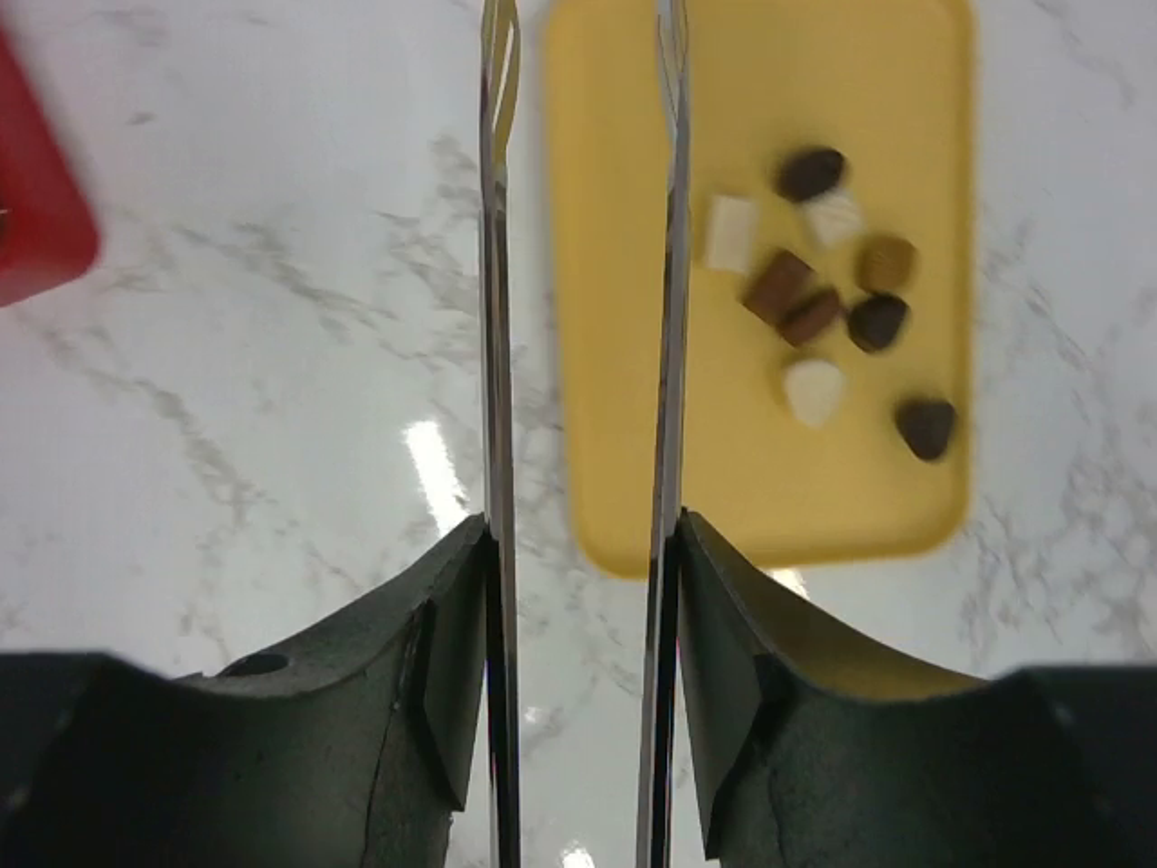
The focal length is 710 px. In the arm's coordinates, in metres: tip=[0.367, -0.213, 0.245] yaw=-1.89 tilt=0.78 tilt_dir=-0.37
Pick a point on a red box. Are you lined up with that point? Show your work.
Red box: at (46, 217)
Spot straight below the gripper: (564, 427)
Error right in the picture ≈ -0.235 m
Error up in the picture ≈ 0.100 m
Picture right, in the arm's axes = (cos(yaw), sin(yaw)) = (cos(-1.89), sin(-1.89)) = (-0.314, -0.949)
Picture up, in the arm's axes = (-sin(yaw), cos(yaw)) = (0.949, -0.314)
Move = error right * picture right + error up * picture up = -0.235 * (-0.314, -0.949) + 0.100 * (0.949, -0.314) = (0.169, 0.192) m
New position = tip + move = (0.367, -0.213) + (0.169, 0.192) = (0.536, -0.021) m
Length of the move = sqrt(0.169^2 + 0.192^2) = 0.256 m
Lined up (within 0.02 m)? 0.256 >= 0.02, so no
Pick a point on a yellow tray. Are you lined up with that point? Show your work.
Yellow tray: at (857, 76)
Spot straight below the gripper: (564, 427)
Error right in the picture ≈ 0.153 m
Error up in the picture ≈ 0.182 m
Picture right, in the arm's axes = (cos(yaw), sin(yaw)) = (cos(-1.89), sin(-1.89)) = (-0.314, -0.949)
Picture up, in the arm's axes = (-sin(yaw), cos(yaw)) = (0.949, -0.314)
Move = error right * picture right + error up * picture up = 0.153 * (-0.314, -0.949) + 0.182 * (0.949, -0.314) = (0.125, -0.202) m
New position = tip + move = (0.367, -0.213) + (0.125, -0.202) = (0.492, -0.415) m
Length of the move = sqrt(0.125^2 + (-0.202)^2) = 0.238 m
Lined up (within 0.02 m)? 0.238 >= 0.02, so no
